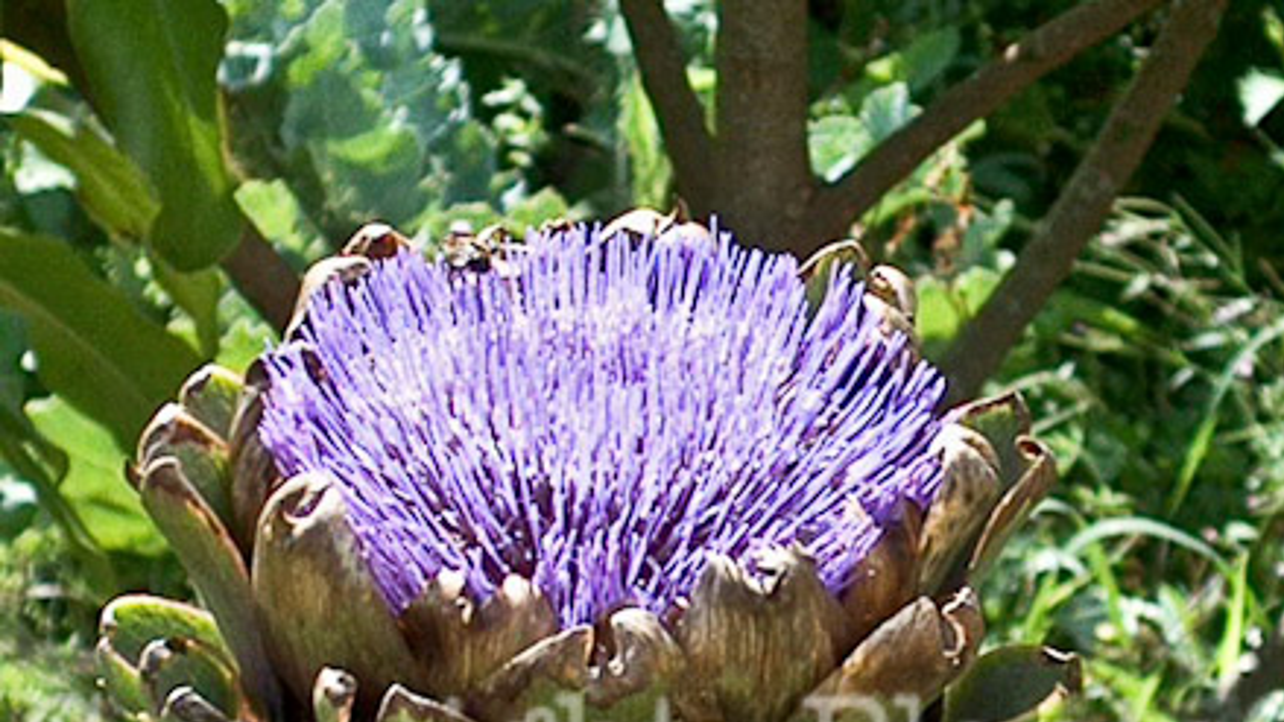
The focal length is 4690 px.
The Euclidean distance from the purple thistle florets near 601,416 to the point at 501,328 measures 0.020 metres.
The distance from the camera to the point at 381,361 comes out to 0.593 metres.
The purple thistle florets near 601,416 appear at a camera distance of 0.588 metres.
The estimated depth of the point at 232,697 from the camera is 0.569 metres.
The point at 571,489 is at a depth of 0.583 metres.
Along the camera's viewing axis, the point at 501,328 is 0.598 metres out.
